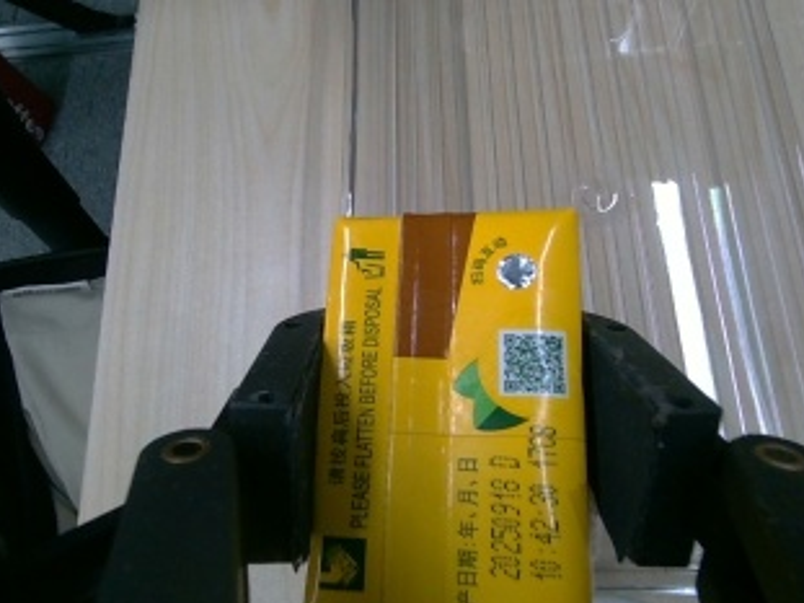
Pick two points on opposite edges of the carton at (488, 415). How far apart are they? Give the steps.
True size: about 3.3 cm
Endpoints: (319, 415), (582, 415)
Size in the image = 582 - 319 = 263 px
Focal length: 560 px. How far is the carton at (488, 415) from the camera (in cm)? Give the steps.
Depth = focal length * true size / size in the image = 560 * 3.3 / 263 = 7.0 cm
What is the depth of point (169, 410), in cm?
20.7
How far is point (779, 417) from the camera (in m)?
0.179
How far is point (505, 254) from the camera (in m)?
0.074
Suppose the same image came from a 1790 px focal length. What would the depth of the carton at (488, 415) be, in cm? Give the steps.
Depth = focal length * true size / size in the image = 1790 * 3.3 / 263 = 22.5 cm
